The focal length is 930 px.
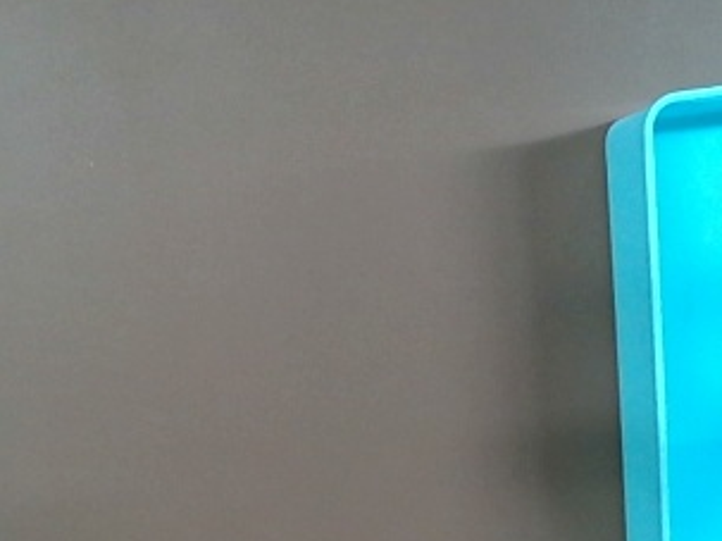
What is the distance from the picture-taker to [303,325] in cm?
53.1

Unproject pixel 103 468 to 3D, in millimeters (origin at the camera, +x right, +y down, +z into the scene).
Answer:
(-154, 118, 540)

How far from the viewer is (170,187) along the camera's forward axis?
0.520 meters

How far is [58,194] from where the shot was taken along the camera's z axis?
0.520m

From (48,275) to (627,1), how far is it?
35.1 centimetres

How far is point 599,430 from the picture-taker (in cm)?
54.2

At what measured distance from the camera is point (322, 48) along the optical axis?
51.3cm

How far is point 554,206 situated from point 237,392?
0.210m

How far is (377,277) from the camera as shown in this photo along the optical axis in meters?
0.529

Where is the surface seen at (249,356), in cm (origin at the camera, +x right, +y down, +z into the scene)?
(-6.5, 5.0, 53.3)

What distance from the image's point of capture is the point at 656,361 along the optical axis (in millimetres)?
430

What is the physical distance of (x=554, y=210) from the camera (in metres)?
0.525

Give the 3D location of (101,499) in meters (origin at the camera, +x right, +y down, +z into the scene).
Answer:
(-0.157, 0.138, 0.543)

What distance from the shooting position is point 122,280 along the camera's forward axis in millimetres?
526

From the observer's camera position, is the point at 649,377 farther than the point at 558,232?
No

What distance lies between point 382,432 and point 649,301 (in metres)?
0.178

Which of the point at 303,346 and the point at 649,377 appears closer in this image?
the point at 649,377

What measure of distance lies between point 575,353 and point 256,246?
0.636 feet

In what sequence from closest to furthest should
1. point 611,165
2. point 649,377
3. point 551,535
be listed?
point 649,377, point 611,165, point 551,535

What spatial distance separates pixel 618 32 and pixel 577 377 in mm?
191

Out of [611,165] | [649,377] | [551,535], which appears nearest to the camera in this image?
[649,377]

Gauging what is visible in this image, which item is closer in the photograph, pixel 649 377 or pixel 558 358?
pixel 649 377

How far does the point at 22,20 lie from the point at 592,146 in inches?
12.43
